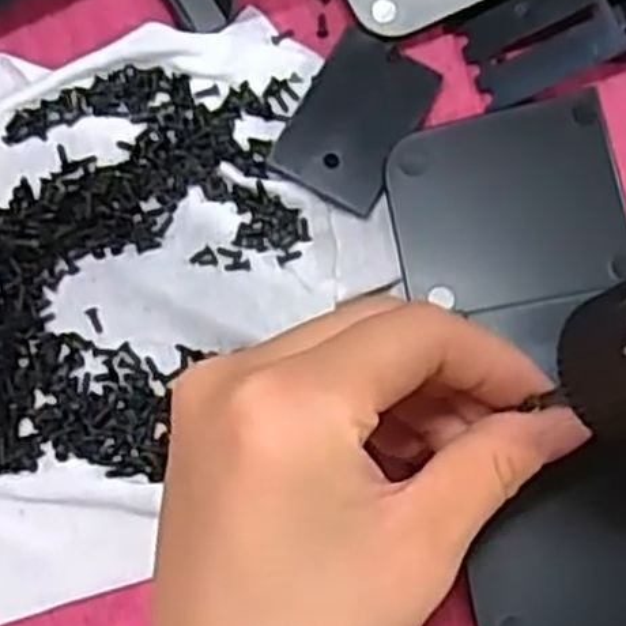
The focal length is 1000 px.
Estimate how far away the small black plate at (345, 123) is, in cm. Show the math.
Endpoints: (397, 47), (311, 193)
Actual size ≈ 5.4 cm
Apparent size = √((397 − 311)² + (193 − 47)²) = 169 px
Distance from the camera = focal length × actual size / apparent size = 1000 × 5.4 / 169 = 32.0 cm
